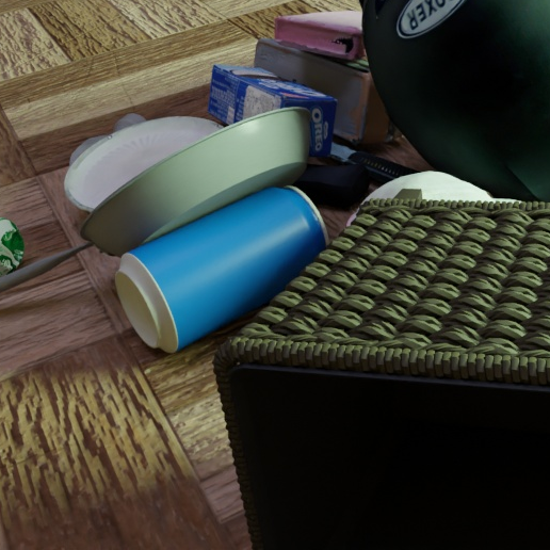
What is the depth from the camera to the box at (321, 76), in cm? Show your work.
Edge pixels: (267, 38), (389, 141)
Real span parallel to the image plane ≈ 16.6 cm
Span in the image = √((389 - 267)² + (141 - 38)²) = 160 px
Focal length ≈ 980 px
Depth = focal length · real span / span in the image = 980 · 16.6 / 160 = 101.7 cm
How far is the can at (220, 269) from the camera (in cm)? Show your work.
Edge pixels: (125, 315), (322, 217)
Real span parallel to the image plane ≈ 16.3 cm
Span in the image = √((322 - 125)² + (315 - 217)²) = 220 px
Depth = focal length · real span / span in the image = 980 · 16.3 / 220 = 72.6 cm
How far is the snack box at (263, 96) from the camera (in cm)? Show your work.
Edge pixels: (209, 84), (333, 129)
Real span parallel to the image plane ≈ 12.9 cm
Span in the image = √((333 - 209)² + (129 - 84)²) = 132 px
Depth = focal length · real span / span in the image = 980 · 12.9 / 132 = 95.8 cm
